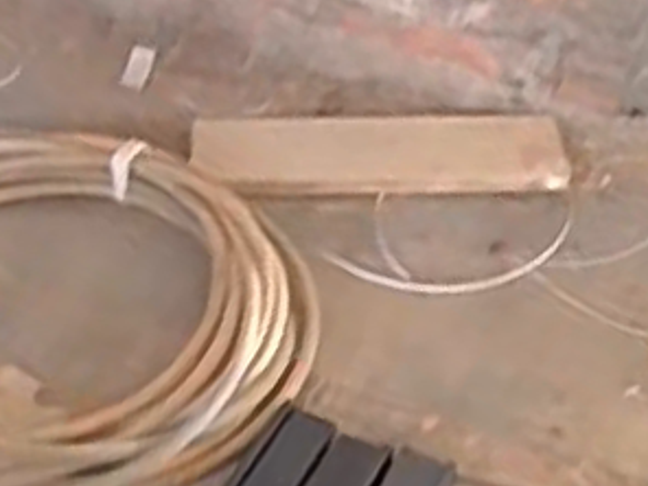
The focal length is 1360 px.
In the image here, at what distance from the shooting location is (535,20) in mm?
1318

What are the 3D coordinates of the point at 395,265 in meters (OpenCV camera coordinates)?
(0.063, 0.021, 1.206)

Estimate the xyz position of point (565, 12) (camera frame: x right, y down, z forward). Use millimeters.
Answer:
(233, -222, 1305)

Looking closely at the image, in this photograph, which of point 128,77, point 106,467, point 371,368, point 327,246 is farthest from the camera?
point 128,77

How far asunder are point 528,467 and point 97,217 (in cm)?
45.0

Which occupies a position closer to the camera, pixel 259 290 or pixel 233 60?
pixel 259 290

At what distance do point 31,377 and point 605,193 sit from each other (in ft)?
1.865

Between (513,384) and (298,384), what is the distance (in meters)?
0.170

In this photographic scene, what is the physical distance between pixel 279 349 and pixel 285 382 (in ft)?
0.096

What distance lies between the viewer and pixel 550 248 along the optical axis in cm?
122.3

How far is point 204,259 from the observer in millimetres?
1157

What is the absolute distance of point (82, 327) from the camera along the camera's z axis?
1113 mm

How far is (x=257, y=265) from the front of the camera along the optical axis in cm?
113.4

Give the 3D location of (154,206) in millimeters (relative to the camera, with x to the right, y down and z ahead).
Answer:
(-151, -32, 1215)

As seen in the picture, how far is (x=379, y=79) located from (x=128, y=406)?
522 millimetres

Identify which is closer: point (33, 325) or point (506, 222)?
point (33, 325)

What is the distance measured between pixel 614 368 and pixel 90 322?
0.427m

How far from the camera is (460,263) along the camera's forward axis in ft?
3.975

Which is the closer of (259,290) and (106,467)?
(106,467)

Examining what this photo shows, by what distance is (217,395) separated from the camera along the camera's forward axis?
1.018 metres

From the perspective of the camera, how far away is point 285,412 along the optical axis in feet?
3.421

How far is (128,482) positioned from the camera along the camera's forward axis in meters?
0.981

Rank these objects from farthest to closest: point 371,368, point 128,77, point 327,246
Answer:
point 128,77 → point 327,246 → point 371,368
